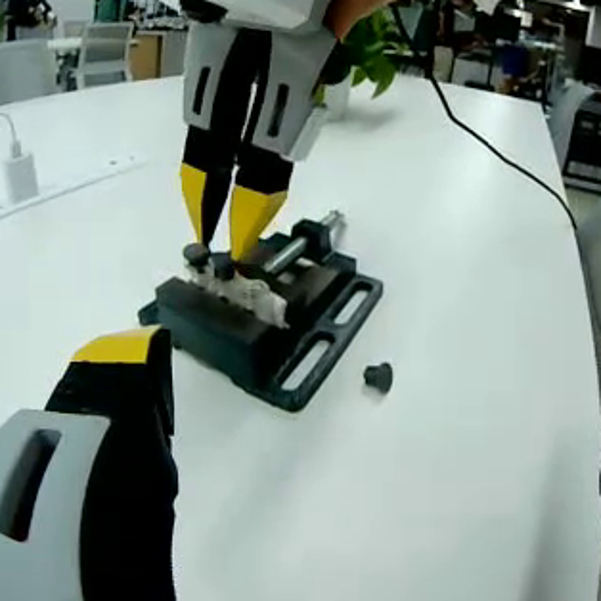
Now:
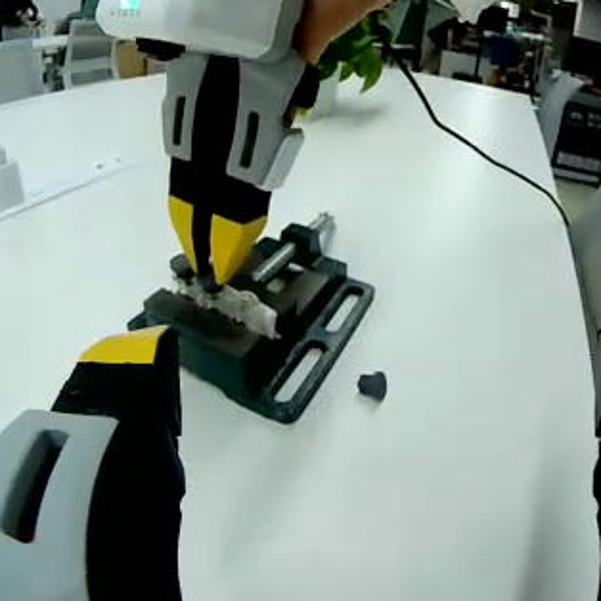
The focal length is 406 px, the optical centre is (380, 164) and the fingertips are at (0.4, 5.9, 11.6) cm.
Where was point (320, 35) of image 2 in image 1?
[351, 13]
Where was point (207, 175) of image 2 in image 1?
[229, 145]
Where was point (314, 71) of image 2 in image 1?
[343, 50]
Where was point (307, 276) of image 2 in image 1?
[317, 270]
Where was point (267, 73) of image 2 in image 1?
[297, 47]
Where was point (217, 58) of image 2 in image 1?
[247, 31]
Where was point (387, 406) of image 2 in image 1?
[392, 398]
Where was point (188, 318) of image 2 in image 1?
[198, 306]
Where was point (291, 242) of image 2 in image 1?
[302, 236]
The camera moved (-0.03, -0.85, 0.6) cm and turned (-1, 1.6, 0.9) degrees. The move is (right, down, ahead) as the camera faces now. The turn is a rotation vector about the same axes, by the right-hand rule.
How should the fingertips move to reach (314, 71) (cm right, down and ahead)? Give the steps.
Match in image 1: (343, 50)
Lens distortion: too large to triangulate
Estimated depth: about 18.4 cm
Right of the camera = (x - centre x) * depth / focal length = (314 - 380) * 18.4 / 406 = -3.0 cm
Down from the camera = (y - centre y) * depth / focal length = (71 - 164) * 18.4 / 406 = -4.2 cm
Offset = (right, down, depth) - fingertips = (-3.0, -4.2, 18.4) - (0.4, 5.9, 11.6) = (-3.4, -10.1, 6.8) cm
Between the fingers? no
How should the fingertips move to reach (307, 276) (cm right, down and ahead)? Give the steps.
Match in image 1: (317, 270)
Lens distortion: too large to triangulate
Estimated depth: about 29.5 cm
Right of the camera: about -5.5 cm
Down from the camera: about 8.5 cm
Offset = (right, down, depth) - fingertips = (-5.5, 8.5, 29.5) - (0.4, 5.9, 11.6) = (-5.9, 2.6, 17.9) cm
Between the fingers? no
